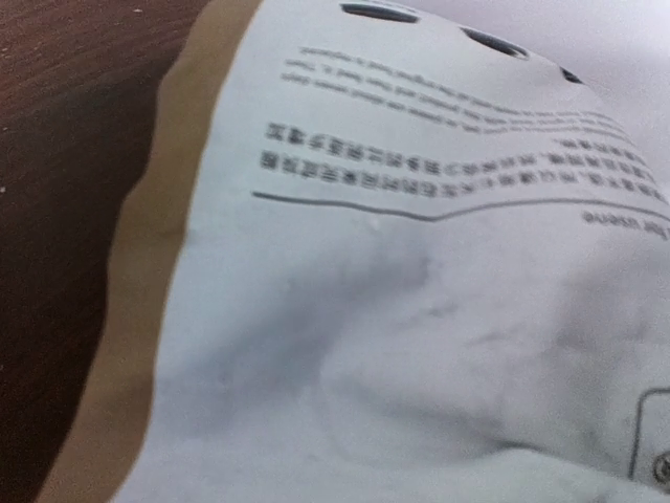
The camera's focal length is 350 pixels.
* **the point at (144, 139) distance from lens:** 22 cm
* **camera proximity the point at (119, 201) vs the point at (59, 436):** the point at (59, 436)
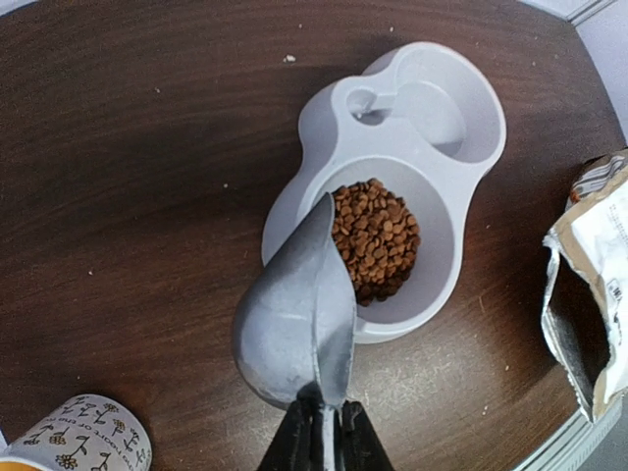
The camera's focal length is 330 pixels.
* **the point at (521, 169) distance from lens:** 36 cm
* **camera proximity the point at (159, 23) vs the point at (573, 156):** the point at (159, 23)
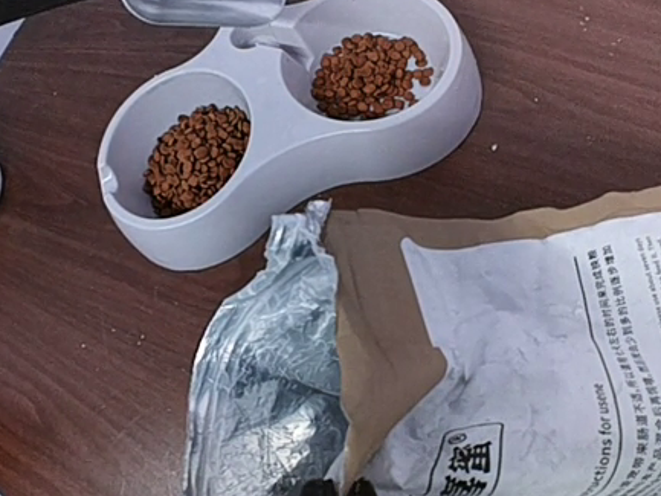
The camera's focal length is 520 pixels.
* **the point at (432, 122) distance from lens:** 33 cm
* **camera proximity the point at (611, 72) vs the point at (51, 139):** the point at (611, 72)
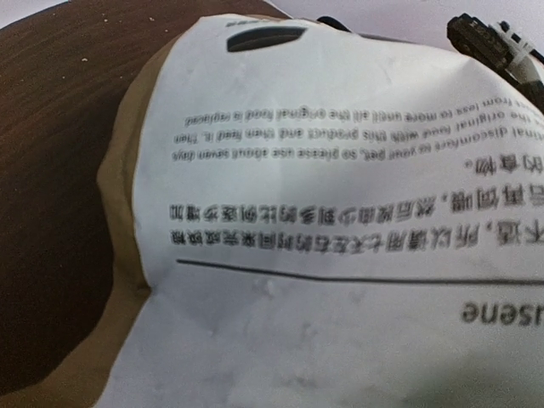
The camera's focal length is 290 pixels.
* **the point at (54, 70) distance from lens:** 20 cm
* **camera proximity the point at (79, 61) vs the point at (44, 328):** the point at (44, 328)
